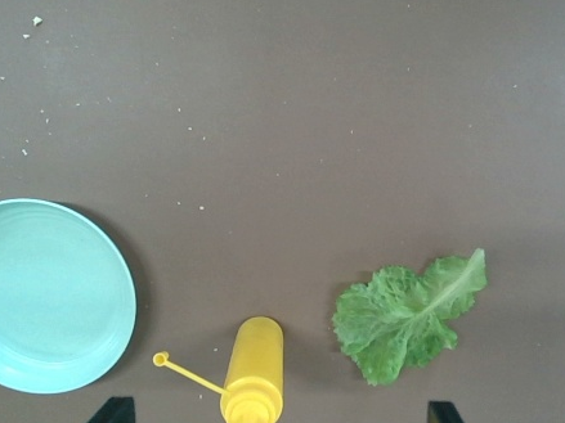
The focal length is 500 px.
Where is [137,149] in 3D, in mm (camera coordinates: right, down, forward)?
(-140, -59, 495)

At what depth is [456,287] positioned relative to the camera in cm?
46.5

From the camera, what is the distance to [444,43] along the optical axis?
0.46 m

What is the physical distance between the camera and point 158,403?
0.53 metres

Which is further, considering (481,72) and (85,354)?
(85,354)

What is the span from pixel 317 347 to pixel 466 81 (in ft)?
0.99

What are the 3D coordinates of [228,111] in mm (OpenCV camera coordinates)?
(-50, -95, 483)

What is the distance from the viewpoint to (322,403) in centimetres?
52.1

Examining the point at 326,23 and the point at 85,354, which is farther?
the point at 85,354

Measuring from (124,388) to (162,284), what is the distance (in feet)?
0.41

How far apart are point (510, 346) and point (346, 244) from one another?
0.20 m

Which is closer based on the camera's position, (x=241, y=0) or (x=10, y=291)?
(x=241, y=0)

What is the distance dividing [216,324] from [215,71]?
0.824 ft

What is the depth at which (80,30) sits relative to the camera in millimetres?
483

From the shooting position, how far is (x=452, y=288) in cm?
46.7

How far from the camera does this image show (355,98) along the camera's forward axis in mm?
472

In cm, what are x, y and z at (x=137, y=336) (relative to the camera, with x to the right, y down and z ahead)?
(-15.0, 13.0, 52.3)

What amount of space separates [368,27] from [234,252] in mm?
250

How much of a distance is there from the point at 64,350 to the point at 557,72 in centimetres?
56.2

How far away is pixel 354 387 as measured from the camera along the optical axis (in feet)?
1.69

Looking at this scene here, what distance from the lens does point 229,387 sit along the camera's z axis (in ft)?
1.24
